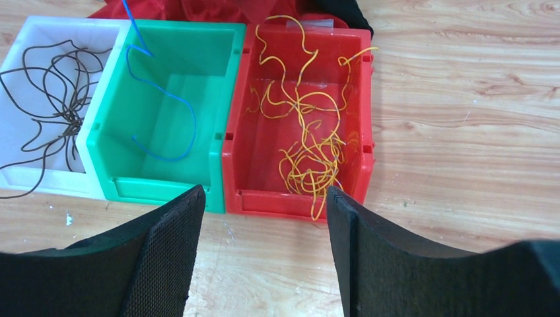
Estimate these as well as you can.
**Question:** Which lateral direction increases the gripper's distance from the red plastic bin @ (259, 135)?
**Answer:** right

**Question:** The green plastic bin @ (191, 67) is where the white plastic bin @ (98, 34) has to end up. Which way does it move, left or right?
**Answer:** right

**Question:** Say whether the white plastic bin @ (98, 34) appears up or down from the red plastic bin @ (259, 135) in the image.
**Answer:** up

